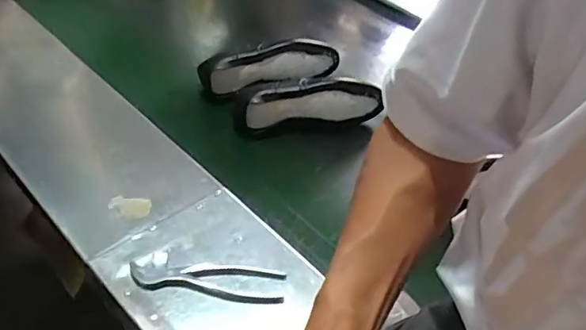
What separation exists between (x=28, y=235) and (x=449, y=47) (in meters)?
1.184

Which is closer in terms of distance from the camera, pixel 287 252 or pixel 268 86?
pixel 287 252

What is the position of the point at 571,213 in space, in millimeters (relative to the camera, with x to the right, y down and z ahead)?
(141, 25, 269)

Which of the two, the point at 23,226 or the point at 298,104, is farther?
the point at 23,226

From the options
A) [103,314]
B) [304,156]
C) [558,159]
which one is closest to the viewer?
[558,159]

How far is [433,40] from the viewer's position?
1.227 ft

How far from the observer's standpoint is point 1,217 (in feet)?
3.852

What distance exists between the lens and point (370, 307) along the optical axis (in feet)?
1.173

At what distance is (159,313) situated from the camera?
0.641 m

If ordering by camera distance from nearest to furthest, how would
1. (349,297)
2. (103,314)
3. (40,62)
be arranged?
(349,297)
(40,62)
(103,314)

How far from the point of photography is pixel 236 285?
0.681 m

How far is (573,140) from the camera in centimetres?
25.6

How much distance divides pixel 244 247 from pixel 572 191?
1.699 ft

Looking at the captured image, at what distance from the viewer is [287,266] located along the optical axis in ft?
2.312

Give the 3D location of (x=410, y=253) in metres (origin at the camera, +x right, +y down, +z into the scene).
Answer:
(0.086, 0.065, 0.388)

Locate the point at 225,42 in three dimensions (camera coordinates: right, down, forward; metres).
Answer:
(-0.245, -0.442, 1.916)

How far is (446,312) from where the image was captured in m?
0.457

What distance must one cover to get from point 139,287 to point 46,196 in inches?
8.40

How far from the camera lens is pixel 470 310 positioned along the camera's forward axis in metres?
0.373

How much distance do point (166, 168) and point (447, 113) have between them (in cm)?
56.8

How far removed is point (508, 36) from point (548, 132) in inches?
2.77

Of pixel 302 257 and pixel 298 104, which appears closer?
pixel 302 257

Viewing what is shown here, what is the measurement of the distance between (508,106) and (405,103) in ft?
0.264
